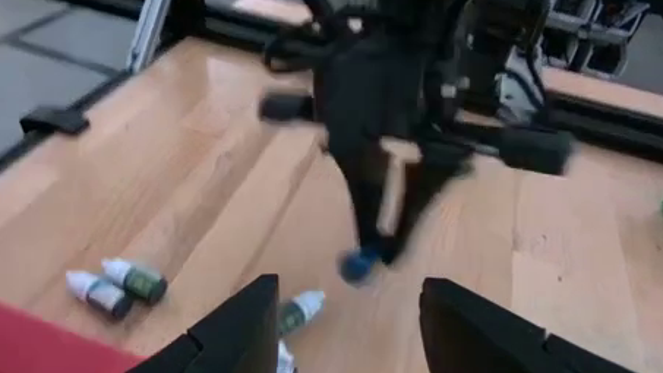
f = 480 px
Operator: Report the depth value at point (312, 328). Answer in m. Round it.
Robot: around 0.31 metres
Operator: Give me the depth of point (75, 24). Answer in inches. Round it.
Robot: around 93 inches
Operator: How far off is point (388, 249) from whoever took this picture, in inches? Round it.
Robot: around 12 inches
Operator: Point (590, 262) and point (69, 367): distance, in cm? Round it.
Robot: around 39 centimetres
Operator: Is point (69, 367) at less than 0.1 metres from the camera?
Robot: nope
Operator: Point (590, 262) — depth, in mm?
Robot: around 400 millimetres
